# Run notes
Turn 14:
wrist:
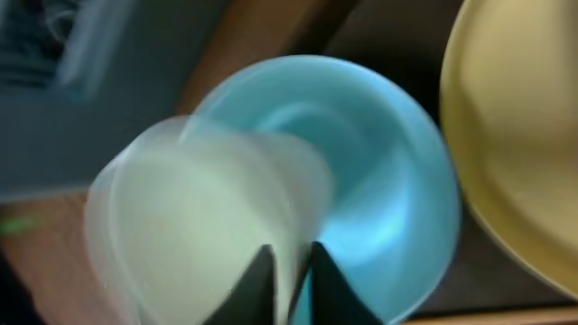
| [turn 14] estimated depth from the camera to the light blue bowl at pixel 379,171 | 14 centimeters |
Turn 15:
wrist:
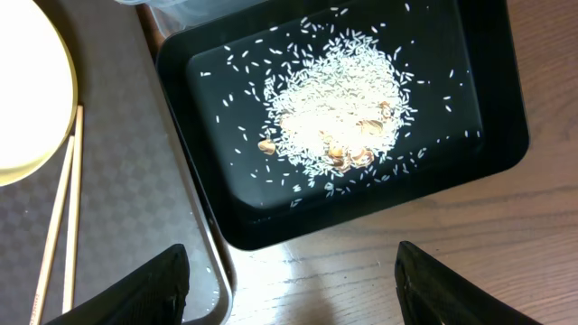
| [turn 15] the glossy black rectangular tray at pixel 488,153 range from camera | 28 centimeters |
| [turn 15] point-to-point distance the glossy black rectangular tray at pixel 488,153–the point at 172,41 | 30 centimeters |
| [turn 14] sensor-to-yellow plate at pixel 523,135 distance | 14 centimeters |
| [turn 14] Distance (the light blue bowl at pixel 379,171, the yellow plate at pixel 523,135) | 7 centimeters |
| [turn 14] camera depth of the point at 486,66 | 13 centimeters |
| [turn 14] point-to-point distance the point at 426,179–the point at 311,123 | 6 centimeters |
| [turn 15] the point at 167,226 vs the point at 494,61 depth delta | 4 centimeters |
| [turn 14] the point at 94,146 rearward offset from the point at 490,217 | 4 centimeters |
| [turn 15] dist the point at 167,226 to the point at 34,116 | 15 centimeters |
